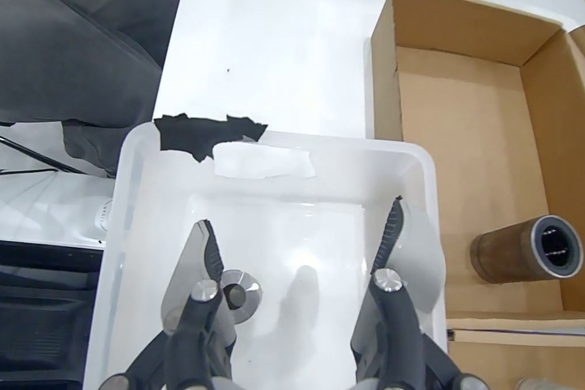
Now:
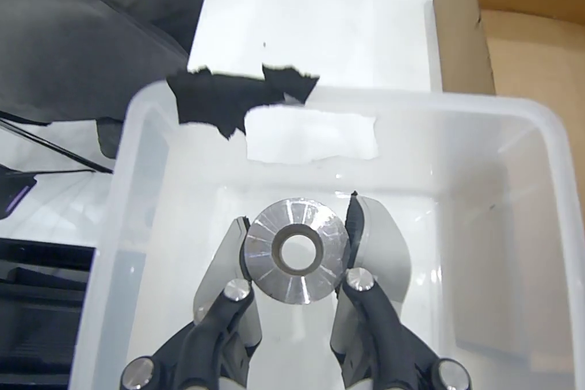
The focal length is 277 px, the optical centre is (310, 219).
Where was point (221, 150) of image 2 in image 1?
[193, 167]
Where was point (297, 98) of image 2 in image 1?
[252, 137]
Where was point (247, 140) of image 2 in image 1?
[214, 163]
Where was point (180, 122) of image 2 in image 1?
[162, 149]
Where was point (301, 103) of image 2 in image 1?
[255, 141]
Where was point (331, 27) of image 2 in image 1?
[286, 57]
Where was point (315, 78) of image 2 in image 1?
[265, 125]
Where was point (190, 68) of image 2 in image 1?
[161, 88]
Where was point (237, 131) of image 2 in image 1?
[207, 157]
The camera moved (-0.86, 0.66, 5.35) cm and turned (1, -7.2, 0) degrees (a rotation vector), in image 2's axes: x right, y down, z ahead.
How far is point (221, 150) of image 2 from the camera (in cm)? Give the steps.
Same point in image 1: (193, 167)
Lens distortion: small
Corrected for the turn = (193, 167) rotated by (-1, 7.2, 0) degrees = (232, 174)
Shift in y = 174 - 150 = 24 px
Pixels from centre = 174 - 219 = -45 px
Depth = (focal length · move down - pixels from centre · move ahead) / shift = (277 · 0.66 - (-45) · 5.35) / 24 = (182.82 - (-240.75)) / 24 = 423.57 / 24 = 17.6 cm
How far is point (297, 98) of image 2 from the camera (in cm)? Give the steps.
Same point in image 1: (252, 137)
Lens distortion: small
Corrected for the turn = (252, 137) rotated by (-1, 7.2, 0) degrees = (288, 144)
Shift in y = 144 - 98 = 46 px
Pixels from centre = 144 - 219 = -75 px
Depth = (focal length · move down - pixels from centre · move ahead) / shift = (277 · 0.66 - (-75) · 5.35) / 46 = (182.82 - (-401.25)) / 46 = 584.07 / 46 = 12.7 cm
